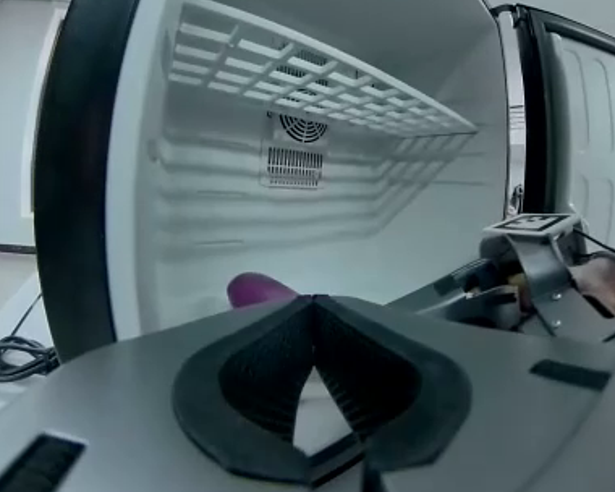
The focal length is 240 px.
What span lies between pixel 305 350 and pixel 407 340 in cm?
5.1

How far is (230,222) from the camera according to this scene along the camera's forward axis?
296 mm

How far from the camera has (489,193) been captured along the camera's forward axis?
279mm

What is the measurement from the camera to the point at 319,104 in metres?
0.229

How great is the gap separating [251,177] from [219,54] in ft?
0.570

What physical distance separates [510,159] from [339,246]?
0.926 feet

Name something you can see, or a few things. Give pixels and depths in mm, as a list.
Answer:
- eggplant [258, 288]: 246 mm

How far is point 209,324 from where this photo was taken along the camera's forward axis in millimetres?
91

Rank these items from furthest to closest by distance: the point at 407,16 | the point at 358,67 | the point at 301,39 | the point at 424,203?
1. the point at 424,203
2. the point at 407,16
3. the point at 358,67
4. the point at 301,39

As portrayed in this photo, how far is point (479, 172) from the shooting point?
283 mm

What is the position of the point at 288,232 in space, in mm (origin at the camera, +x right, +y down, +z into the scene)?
(-26, -19, 348)

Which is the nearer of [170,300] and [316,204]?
[170,300]

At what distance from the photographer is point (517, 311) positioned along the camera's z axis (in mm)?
145

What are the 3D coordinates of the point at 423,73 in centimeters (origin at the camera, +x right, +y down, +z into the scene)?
(19.1, -26.6, 30.4)

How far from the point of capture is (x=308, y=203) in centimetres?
35.3

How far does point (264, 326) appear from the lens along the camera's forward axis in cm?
9.2

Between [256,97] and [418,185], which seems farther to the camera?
[418,185]

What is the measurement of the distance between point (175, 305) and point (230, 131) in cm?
21.8
